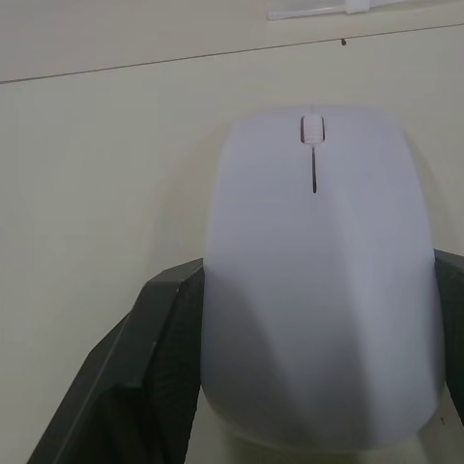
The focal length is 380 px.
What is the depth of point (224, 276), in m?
0.086
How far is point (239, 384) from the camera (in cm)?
7.9
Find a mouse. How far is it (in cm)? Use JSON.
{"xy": [323, 358], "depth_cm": 7.6}
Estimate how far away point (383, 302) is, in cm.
8.0
